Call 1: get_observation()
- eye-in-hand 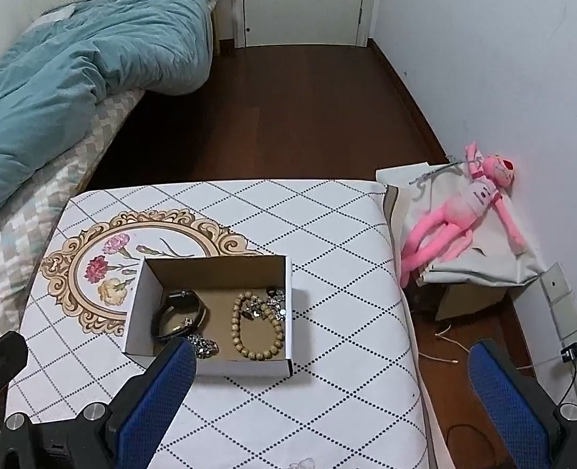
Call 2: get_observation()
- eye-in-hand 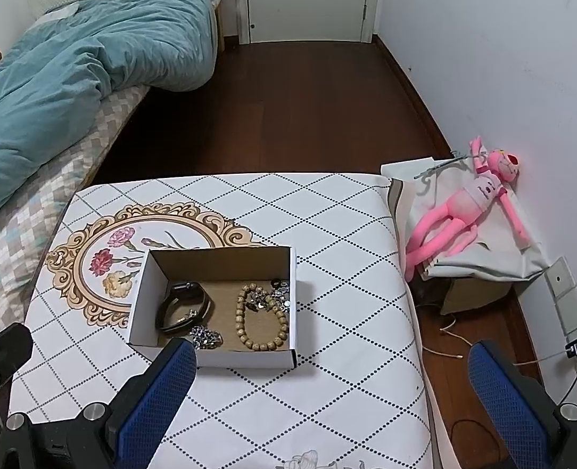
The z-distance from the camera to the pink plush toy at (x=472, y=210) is 73.9 cm.
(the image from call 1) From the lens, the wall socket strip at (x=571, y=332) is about 49.5 cm away.
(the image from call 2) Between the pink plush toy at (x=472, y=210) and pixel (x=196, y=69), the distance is 107.8 cm.
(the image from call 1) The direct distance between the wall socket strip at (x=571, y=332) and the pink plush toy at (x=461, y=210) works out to 41.6 cm.
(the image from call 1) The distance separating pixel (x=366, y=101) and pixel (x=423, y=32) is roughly 46.7 cm.
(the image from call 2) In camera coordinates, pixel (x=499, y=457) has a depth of 54.8 cm.
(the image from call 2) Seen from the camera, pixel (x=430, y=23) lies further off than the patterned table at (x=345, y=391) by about 77.5 cm.
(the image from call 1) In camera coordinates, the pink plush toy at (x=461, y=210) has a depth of 75.0 cm.
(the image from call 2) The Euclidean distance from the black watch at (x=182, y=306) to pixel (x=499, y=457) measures 80.6 cm.
